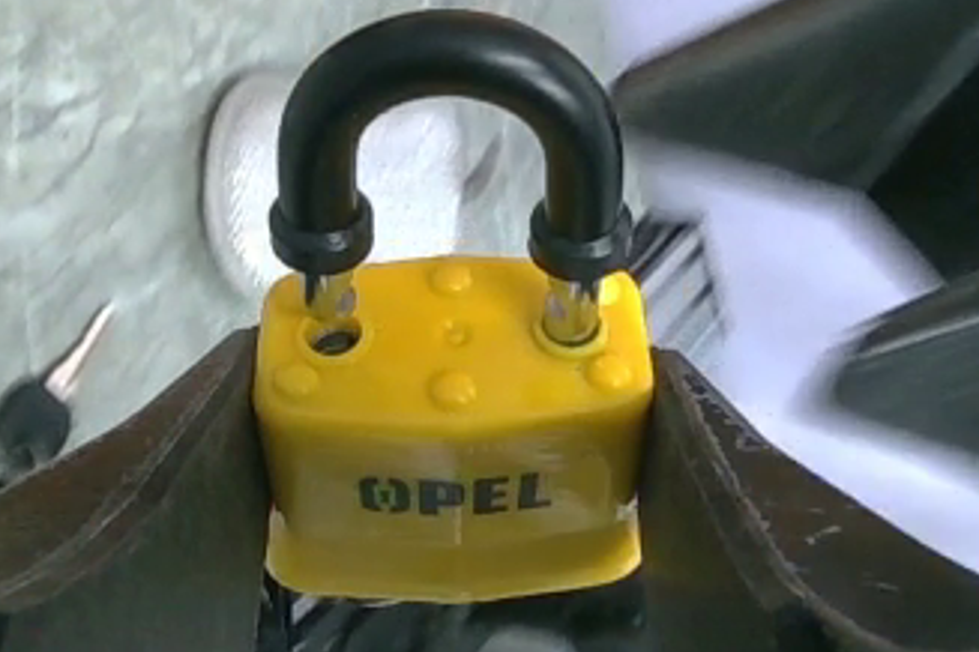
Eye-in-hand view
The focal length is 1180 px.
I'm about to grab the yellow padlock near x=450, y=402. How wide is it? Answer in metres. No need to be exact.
0.04 m
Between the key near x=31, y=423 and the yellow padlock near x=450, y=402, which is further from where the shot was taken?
the key
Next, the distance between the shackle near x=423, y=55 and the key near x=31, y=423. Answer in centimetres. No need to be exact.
33 cm
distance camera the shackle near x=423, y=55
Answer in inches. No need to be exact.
4 in
